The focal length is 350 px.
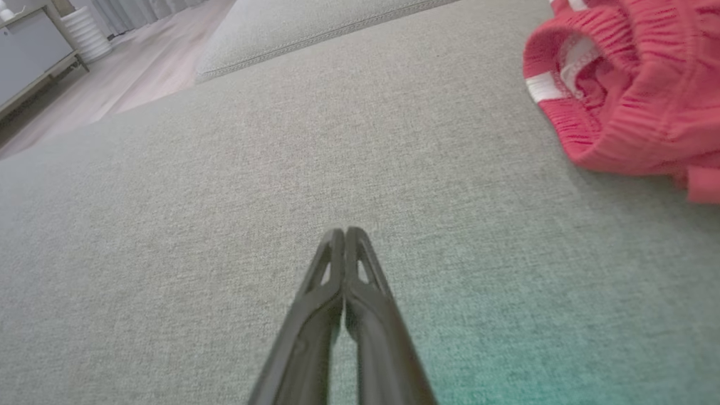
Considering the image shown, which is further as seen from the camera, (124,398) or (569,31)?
(569,31)

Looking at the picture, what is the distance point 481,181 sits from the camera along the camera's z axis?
0.522 feet

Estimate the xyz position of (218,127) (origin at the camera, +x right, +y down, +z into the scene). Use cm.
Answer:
(-10.5, -5.5, 25.6)

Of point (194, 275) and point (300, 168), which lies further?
point (300, 168)

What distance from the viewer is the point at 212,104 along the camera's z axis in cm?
29.4

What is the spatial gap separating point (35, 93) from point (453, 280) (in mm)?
3324

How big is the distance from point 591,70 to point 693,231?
0.085m

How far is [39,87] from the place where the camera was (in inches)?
84.91

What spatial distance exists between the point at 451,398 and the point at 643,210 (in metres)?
0.099

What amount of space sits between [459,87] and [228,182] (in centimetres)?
14.8

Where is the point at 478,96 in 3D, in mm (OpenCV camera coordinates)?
(67, -60, 203)

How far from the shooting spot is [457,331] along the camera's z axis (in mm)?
120

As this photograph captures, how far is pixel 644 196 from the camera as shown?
0.137 metres

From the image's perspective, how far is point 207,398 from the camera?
0.407 feet

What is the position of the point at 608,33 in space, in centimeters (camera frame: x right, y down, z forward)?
(9.7, -6.6, 14.1)

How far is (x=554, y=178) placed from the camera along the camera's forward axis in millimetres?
151

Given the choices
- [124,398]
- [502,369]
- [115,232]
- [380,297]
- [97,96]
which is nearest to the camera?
[380,297]

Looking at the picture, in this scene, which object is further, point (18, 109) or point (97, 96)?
point (18, 109)

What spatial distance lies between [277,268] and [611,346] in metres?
0.123

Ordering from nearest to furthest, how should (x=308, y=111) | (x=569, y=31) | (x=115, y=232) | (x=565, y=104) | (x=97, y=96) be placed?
(x=569, y=31)
(x=565, y=104)
(x=115, y=232)
(x=308, y=111)
(x=97, y=96)

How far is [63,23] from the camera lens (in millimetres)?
2406

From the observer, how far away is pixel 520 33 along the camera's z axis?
0.249 m

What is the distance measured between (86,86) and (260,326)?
2.835m
